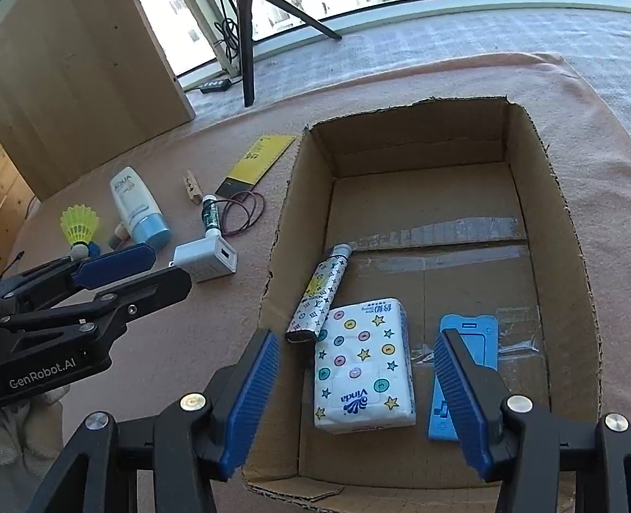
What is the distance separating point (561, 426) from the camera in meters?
0.060

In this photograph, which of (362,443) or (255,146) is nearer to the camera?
(362,443)

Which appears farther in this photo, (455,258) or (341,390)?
(455,258)

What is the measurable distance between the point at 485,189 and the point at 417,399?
166 millimetres

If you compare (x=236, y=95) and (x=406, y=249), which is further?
(x=236, y=95)

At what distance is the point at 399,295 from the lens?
23.0 cm

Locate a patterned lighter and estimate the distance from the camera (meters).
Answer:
(320, 295), 0.215 meters

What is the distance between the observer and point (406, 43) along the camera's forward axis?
0.417 metres

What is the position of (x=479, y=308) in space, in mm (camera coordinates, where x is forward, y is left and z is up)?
(204, -105, -34)

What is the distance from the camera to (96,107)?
0.488 m

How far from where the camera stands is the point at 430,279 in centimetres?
22.7

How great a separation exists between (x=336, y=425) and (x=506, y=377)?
4.04 inches

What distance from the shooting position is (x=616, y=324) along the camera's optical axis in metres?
0.160

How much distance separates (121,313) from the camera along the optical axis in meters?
0.144

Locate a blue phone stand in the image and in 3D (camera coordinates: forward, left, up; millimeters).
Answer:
(482,339), at (185, -98, -50)

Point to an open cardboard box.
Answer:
(567, 229)

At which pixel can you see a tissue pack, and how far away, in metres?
(365, 368), 0.180 metres

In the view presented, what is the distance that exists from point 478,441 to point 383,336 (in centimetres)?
12.4

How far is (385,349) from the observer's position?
18.2cm

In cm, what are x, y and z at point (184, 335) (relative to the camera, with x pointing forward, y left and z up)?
(28.7, 11.7, -7.0)

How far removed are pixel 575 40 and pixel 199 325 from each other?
594mm
